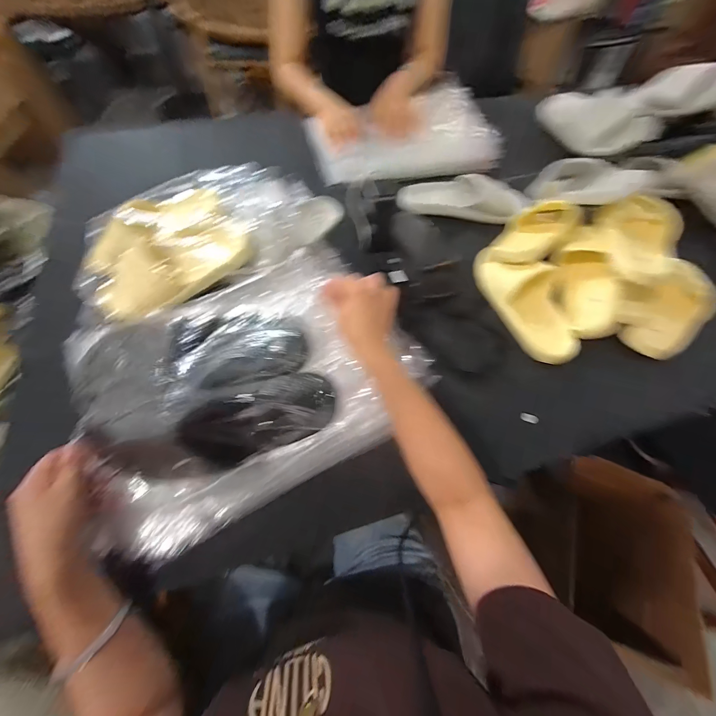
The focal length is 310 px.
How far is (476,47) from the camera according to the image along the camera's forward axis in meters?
1.320

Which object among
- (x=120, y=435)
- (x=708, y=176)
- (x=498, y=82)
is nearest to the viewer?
(x=120, y=435)

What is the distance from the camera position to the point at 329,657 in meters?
0.278

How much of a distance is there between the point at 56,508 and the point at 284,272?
1.323ft

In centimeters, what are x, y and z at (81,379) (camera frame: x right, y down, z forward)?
(-34.5, 2.7, 38.9)

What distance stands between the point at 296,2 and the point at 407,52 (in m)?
0.336

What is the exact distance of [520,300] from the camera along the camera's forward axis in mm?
560

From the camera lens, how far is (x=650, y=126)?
0.774 m

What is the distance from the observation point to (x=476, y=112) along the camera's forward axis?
769 mm

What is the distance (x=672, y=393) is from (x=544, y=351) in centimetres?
21.6

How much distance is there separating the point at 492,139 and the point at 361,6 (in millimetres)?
509

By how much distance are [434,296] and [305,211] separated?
29.7 cm

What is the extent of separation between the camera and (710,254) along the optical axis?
2.142 feet

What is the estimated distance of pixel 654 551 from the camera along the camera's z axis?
840mm

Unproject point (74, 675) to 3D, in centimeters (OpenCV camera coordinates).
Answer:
(-26.0, 29.0, 28.5)

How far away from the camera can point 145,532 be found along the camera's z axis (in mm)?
360

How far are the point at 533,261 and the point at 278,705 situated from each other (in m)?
0.673

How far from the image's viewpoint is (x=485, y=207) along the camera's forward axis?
2.107ft

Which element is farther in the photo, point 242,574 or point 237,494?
point 242,574

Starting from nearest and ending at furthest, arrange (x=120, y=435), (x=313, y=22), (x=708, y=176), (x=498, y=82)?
(x=120, y=435) → (x=708, y=176) → (x=313, y=22) → (x=498, y=82)

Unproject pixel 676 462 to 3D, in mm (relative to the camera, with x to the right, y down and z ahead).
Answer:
(936, 308, 914)

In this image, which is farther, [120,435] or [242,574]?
[242,574]

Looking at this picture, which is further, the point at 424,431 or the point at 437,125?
the point at 437,125
